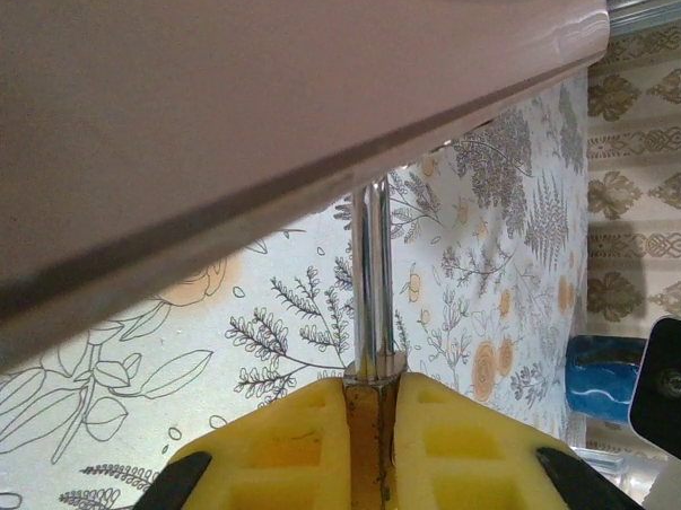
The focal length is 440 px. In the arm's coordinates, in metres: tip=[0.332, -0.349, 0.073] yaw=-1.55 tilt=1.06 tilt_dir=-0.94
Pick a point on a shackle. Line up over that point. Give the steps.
Shackle: pixel (373, 273)
Where the gripper would land: (217, 371)
Offset right in the picture ≈ -0.009 m, ignoring height (the point only appears right of the landing spot because of the viewpoint)
Offset up in the picture ≈ 0.027 m
Picture right, in the arm's axes = (cos(yaw), sin(yaw)) = (cos(-1.55), sin(-1.55)) = (0.021, -1.000)
Picture up, in the arm's axes = (-sin(yaw), cos(yaw)) = (1.000, 0.021)
Move = offset right × picture right + offset up × picture up = -0.009 × (0.021, -1.000) + 0.027 × (1.000, 0.021) = (0.027, 0.010) m
Goal = tip + move = (0.332, -0.349) + (0.027, 0.010) = (0.359, -0.339) m
Distance to move = √(0.027² + 0.010²) = 0.029 m
Already lined up (within 0.02 m)? 0.029 ≥ 0.02, so no
